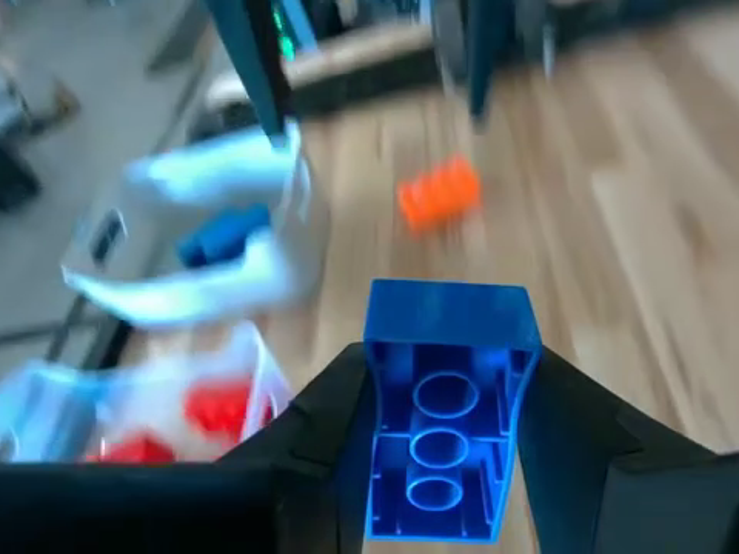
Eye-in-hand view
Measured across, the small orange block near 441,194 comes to 4 cm.
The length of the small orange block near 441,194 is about 7 cm.
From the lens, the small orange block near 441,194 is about 40 cm away.
